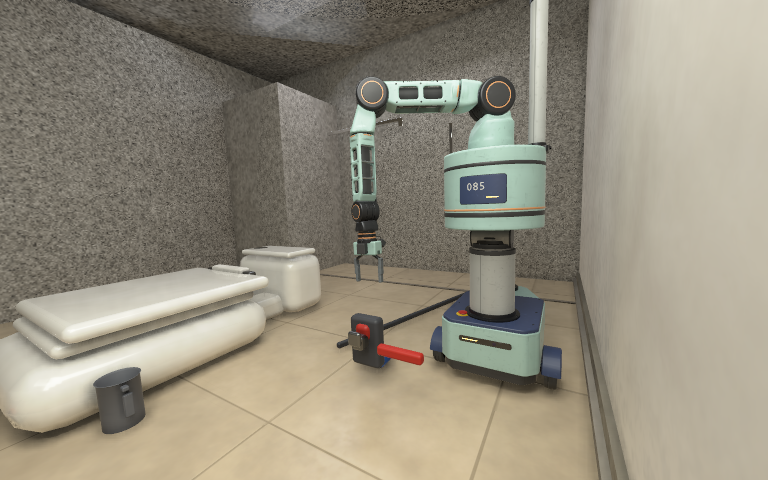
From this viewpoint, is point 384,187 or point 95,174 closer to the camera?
point 95,174

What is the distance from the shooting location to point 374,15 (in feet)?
8.325

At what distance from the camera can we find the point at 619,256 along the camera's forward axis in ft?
2.509

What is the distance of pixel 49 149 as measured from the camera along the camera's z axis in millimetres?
2065

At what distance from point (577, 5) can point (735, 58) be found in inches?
105.57

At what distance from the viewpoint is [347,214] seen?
11.335ft

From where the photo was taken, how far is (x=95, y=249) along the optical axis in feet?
7.488

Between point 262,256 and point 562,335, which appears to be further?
point 262,256

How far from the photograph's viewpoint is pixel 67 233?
2.151 metres

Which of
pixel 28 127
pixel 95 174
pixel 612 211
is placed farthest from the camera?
pixel 95 174

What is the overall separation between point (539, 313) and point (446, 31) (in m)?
2.640

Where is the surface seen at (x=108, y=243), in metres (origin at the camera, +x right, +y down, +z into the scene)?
(-2.177, 0.028, 2.347)

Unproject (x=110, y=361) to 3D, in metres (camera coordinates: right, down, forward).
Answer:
(-0.909, 0.404, 0.988)

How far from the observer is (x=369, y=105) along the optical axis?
94.5 centimetres

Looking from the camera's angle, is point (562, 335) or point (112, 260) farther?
point (112, 260)

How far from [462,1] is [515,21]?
45.5 cm

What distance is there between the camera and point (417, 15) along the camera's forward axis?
255.9 centimetres

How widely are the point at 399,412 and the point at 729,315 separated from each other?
87.8cm

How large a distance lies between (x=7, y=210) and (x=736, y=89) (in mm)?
3200

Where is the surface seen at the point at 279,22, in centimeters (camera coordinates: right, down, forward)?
(-90.9, -189.1, 258.3)

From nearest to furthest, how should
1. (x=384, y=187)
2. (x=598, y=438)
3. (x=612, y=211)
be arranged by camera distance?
1. (x=598, y=438)
2. (x=612, y=211)
3. (x=384, y=187)

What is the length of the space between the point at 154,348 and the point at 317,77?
3.286 metres

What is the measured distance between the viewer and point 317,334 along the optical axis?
1564mm
